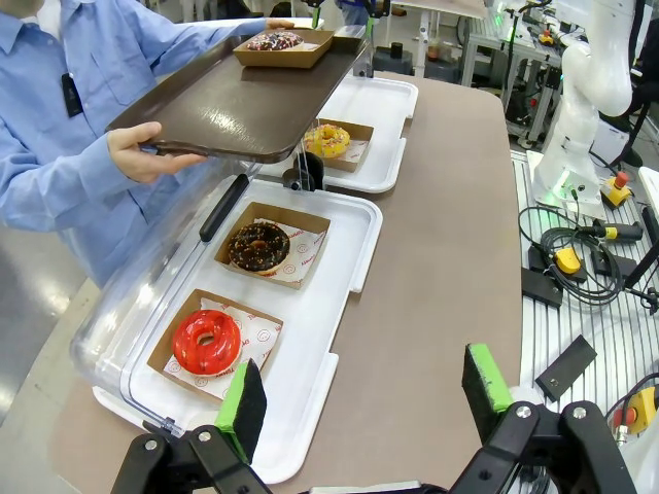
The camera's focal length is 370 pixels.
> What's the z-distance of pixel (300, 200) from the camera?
approximately 627 millimetres
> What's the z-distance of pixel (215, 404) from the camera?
approximately 417 millimetres
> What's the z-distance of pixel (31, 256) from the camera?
approximately 1618 millimetres
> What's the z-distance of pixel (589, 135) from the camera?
approximately 726 millimetres
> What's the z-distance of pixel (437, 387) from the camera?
approximately 445 millimetres
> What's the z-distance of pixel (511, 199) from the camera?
approximately 663 millimetres
